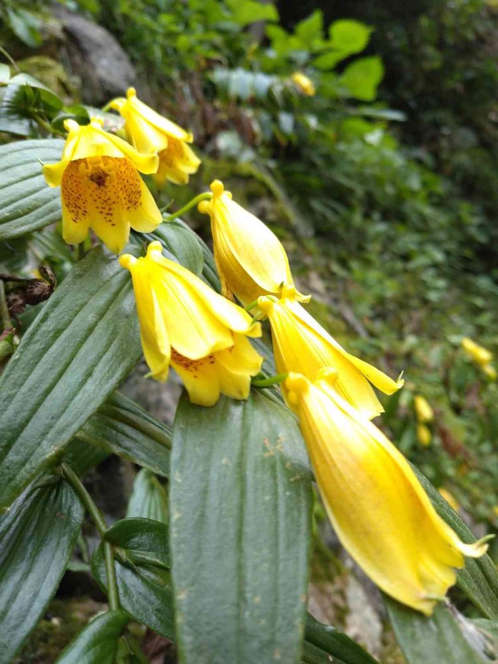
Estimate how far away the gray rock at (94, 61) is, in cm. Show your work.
Edge pixels: (56, 4), (98, 105)
Real size ≈ 8.0 cm
Apparent size = √((98 − 56)² + (105 − 4)²) = 109 px
Focal length ≈ 520 px
Depth = focal length × real size / apparent size = 520 × 8.0 / 109 = 38.2 cm
